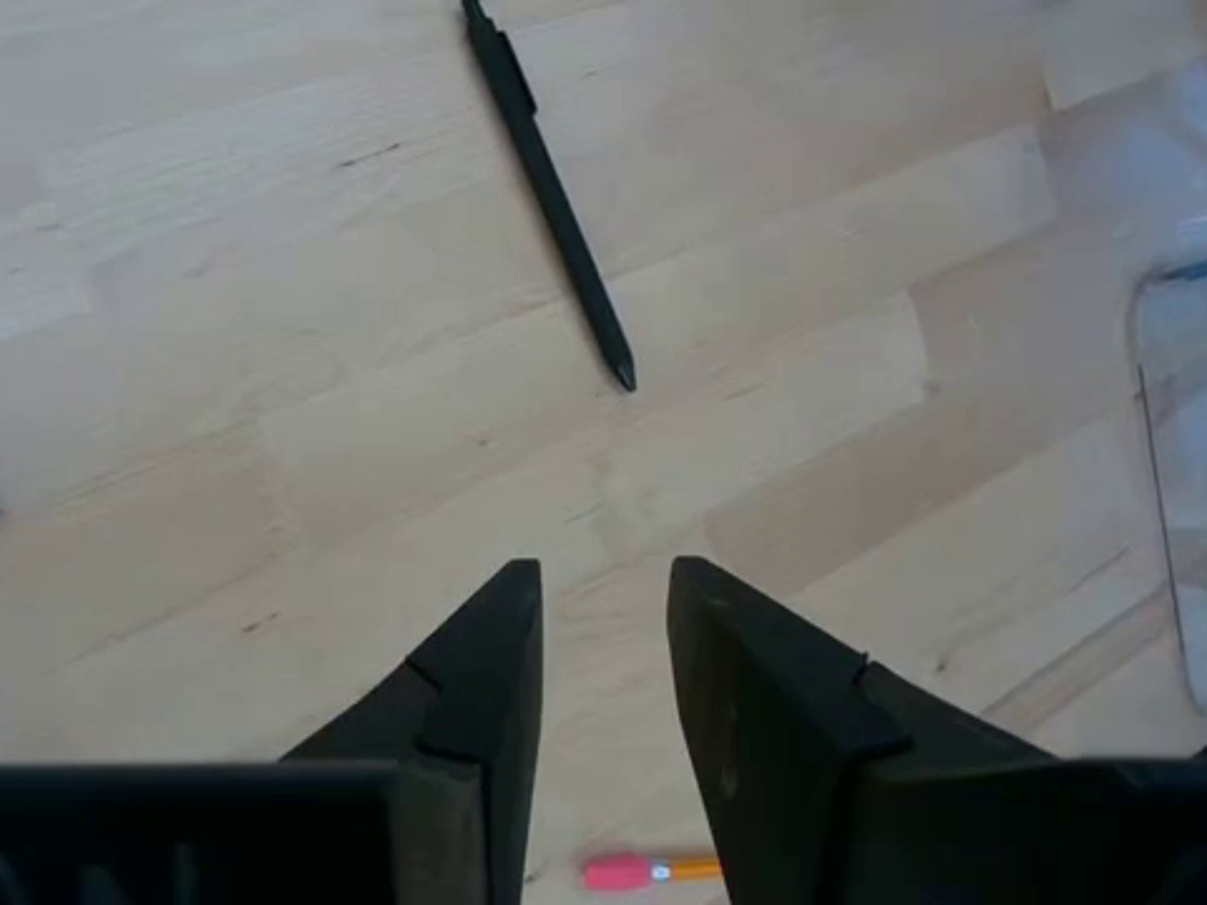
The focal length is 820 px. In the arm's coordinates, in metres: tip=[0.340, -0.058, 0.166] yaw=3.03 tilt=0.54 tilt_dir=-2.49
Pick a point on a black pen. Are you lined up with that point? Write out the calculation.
Black pen: pixel (494, 49)
Spot straight below the gripper: (352, 523)
Error right in the picture: about 0.046 m
Error up in the picture: about 0.162 m
Picture right, in the arm's axes = (cos(yaw), sin(yaw)) = (cos(3.03), sin(3.03)) = (-0.994, 0.111)
Picture up, in the arm's axes = (-sin(yaw), cos(yaw)) = (-0.111, -0.994)
Move = error right * picture right + error up * picture up = 0.046 * (-0.994, 0.111) + 0.162 * (-0.111, -0.994) = (-0.064, -0.156) m
Goal = tip + move = (0.340, -0.058) + (-0.064, -0.156) = (0.276, -0.214) m
Length of the move = sqrt((-0.064)^2 + (-0.156)^2) = 0.169 m
Lined up (within 0.02 m)? 0.169 >= 0.02, so no
